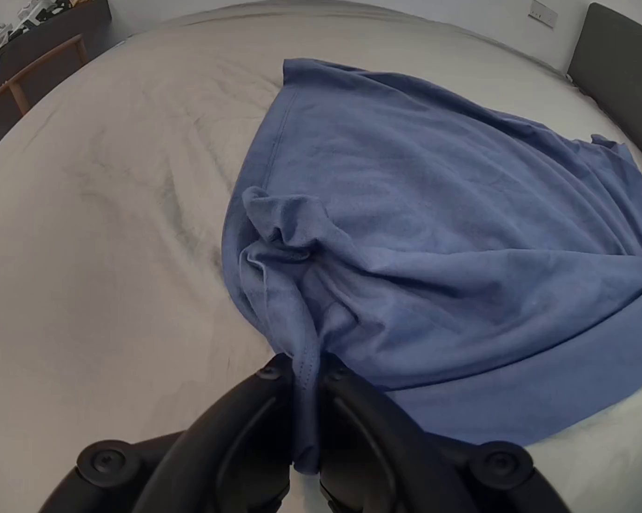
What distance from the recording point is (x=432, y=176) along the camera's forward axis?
17.2 centimetres

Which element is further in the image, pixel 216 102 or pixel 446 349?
pixel 216 102

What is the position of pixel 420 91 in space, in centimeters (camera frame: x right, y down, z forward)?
(11.1, -17.6, 23.6)

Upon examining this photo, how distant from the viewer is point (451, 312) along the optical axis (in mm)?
127

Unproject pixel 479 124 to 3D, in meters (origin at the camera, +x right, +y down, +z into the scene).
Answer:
(0.169, -0.135, 0.223)

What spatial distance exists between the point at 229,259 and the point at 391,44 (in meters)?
0.519

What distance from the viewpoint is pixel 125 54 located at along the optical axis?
415mm

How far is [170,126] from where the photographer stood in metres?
0.206

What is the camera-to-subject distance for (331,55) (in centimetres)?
32.2

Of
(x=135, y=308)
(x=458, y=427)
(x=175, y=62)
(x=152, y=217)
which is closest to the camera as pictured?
(x=458, y=427)

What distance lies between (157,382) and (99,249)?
100 millimetres

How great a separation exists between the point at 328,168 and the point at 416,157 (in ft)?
0.225

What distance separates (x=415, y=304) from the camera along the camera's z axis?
12.7 centimetres

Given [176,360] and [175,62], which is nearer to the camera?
[176,360]

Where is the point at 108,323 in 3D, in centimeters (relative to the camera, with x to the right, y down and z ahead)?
(-11.7, 3.9, 11.2)

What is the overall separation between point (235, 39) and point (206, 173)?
1.408ft

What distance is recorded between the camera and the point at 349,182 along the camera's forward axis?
0.550ft

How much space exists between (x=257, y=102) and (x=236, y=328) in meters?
0.219

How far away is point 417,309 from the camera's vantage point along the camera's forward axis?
0.126 meters

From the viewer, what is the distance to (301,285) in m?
0.132

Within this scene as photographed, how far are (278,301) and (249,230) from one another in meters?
0.046

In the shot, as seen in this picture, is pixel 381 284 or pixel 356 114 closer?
pixel 381 284

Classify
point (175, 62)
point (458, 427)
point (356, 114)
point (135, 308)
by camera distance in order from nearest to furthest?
point (458, 427) → point (135, 308) → point (356, 114) → point (175, 62)
